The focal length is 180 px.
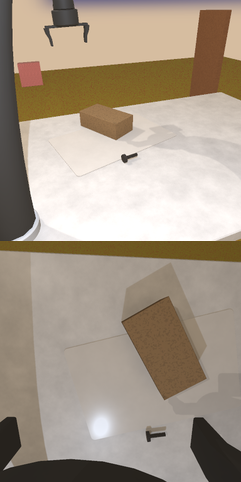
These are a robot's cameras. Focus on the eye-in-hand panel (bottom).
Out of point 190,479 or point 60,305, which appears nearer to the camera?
point 60,305

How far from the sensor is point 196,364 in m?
0.337

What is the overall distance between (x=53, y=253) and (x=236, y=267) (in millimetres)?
360

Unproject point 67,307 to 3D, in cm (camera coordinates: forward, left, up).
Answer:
(36.4, 10.7, 10.9)

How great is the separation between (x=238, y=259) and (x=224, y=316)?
981mm

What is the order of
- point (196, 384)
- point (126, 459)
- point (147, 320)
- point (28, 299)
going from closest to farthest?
point (147, 320), point (28, 299), point (196, 384), point (126, 459)

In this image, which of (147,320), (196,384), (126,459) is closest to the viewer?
(147,320)

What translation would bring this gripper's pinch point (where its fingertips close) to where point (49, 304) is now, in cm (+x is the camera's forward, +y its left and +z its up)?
(26.5, 13.5, 15.4)

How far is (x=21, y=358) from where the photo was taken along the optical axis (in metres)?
0.386

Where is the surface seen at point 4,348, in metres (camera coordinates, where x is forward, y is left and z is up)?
(0.379, 0.247, 0.028)

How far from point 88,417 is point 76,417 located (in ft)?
0.094

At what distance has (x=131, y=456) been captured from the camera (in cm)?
45.4

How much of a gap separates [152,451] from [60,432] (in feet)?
0.765

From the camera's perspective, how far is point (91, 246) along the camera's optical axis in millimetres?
1022

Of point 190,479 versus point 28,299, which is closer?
point 28,299

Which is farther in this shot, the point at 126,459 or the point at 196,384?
the point at 126,459

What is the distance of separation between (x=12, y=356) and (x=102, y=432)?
0.266 m

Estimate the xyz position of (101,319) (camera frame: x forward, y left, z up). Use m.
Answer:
(0.372, 0.040, 0.086)

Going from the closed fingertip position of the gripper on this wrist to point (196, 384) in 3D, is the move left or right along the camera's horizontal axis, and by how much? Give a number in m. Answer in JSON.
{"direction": "right", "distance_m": 0.182}

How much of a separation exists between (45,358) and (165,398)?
0.872 ft

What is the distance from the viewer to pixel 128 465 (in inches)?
18.11

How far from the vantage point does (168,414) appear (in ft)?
1.400

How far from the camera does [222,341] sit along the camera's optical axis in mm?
388

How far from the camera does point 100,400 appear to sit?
41.3 centimetres

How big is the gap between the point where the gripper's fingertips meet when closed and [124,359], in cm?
29.9

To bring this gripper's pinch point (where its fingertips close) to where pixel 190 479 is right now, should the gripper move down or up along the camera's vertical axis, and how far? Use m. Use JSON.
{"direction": "down", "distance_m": 0.276}

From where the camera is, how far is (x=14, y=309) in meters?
0.361
